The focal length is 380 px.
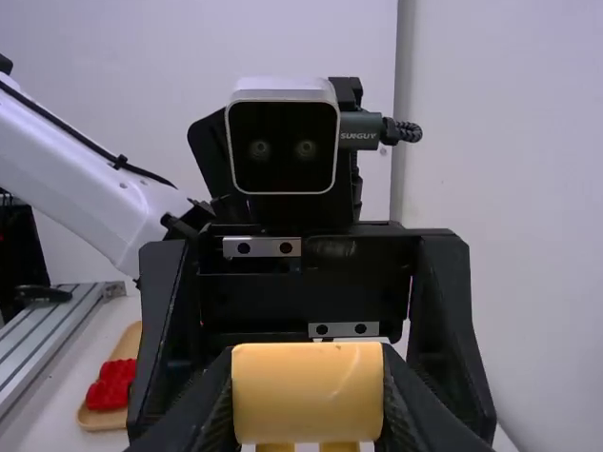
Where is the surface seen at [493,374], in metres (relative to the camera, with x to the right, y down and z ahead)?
(0.286, 0.221, 0.546)

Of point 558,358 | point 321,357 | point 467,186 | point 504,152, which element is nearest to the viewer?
point 321,357

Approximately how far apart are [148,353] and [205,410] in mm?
53

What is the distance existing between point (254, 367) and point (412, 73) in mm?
813

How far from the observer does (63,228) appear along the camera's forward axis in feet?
2.702

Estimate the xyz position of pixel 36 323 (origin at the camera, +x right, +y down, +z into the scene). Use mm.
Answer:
(-507, 186, 710)

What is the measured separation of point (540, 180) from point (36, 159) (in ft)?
1.622

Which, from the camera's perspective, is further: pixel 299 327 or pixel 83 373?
pixel 83 373

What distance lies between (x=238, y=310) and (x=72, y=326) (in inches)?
27.07

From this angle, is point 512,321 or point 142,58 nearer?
point 512,321

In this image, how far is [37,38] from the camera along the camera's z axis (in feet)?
2.284

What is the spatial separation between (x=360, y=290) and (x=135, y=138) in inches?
28.90

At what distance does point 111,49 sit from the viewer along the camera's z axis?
71.7 cm

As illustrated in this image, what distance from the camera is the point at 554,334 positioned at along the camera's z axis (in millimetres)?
425

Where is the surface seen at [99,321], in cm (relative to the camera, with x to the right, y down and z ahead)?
(-41.7, 19.7, 76.6)

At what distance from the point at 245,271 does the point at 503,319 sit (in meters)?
0.475

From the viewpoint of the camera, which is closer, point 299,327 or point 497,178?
point 299,327

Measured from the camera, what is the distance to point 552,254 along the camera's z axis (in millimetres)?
423

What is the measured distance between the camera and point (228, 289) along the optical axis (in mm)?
172

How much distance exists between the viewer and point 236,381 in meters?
0.077

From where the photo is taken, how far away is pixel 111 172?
9.95 inches

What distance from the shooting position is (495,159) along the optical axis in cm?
52.1

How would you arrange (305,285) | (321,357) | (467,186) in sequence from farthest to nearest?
1. (467,186)
2. (305,285)
3. (321,357)
